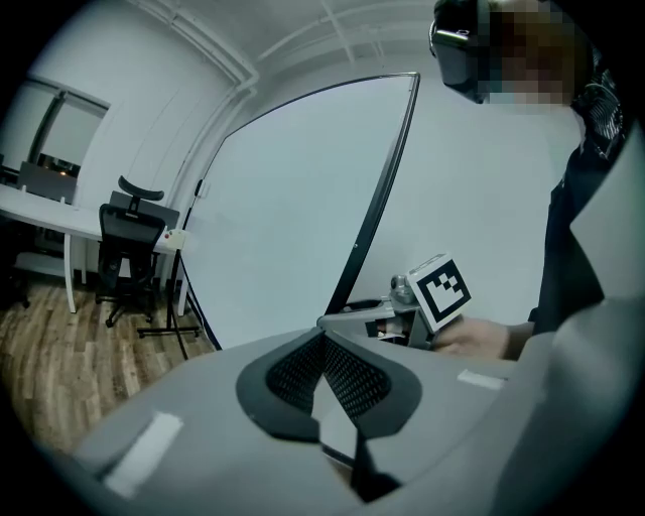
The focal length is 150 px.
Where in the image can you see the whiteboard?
(293,213)

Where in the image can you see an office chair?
(132, 237)

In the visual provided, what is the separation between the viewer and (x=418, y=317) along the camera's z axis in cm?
15.6

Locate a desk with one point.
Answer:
[40, 207]

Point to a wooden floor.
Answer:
[60,334]
